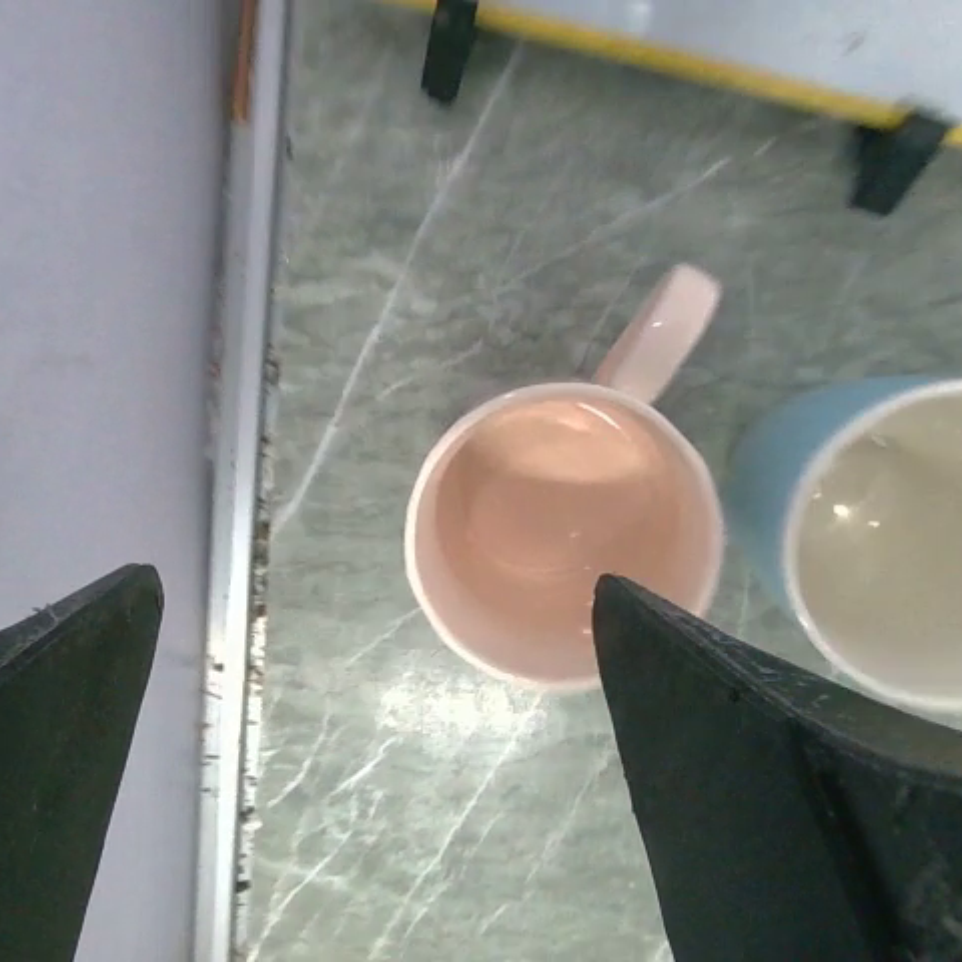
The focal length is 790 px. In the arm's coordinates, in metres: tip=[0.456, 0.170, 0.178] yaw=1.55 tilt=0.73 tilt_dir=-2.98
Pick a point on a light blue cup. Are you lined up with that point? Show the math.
Light blue cup: pixel (914, 544)
Spot straight below the gripper: (435, 506)
Offset right in the picture ≈ 0.158 m
Offset up in the picture ≈ -0.019 m
Picture right, in the arm's axes = (cos(yaw), sin(yaw)) = (cos(1.55), sin(1.55)) = (0.021, 1.000)
Picture up, in the arm's axes = (-sin(yaw), cos(yaw)) = (-1.000, 0.021)
Move = offset right * picture right + offset up * picture up = 0.158 * (0.021, 1.000) + (-0.019) * (-1.000, 0.021) = (0.022, 0.158) m
Goal = tip + move = (0.456, 0.170) + (0.022, 0.158) = (0.478, 0.328) m
Length of the move = sqrt(0.022^2 + 0.158^2) = 0.160 m
Lined up (within 0.02 m)? 0.160 >= 0.02, so no
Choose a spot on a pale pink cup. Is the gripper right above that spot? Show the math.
Pale pink cup: pixel (564, 530)
Spot straight below the gripper: (435, 506)
Offset right in the picture ≈ 0.041 m
Offset up in the picture ≈ -0.022 m
Picture right, in the arm's axes = (cos(yaw), sin(yaw)) = (cos(1.55), sin(1.55)) = (0.021, 1.000)
Picture up, in the arm's axes = (-sin(yaw), cos(yaw)) = (-1.000, 0.021)
Move = offset right * picture right + offset up * picture up = 0.041 * (0.021, 1.000) + (-0.022) * (-1.000, 0.021) = (0.023, 0.041) m
Goal = tip + move = (0.456, 0.170) + (0.023, 0.041) = (0.479, 0.211) m
Length of the move = sqrt(0.023^2 + 0.041^2) = 0.047 m
Lined up (within 0.02 m)? 0.047 >= 0.02, so no
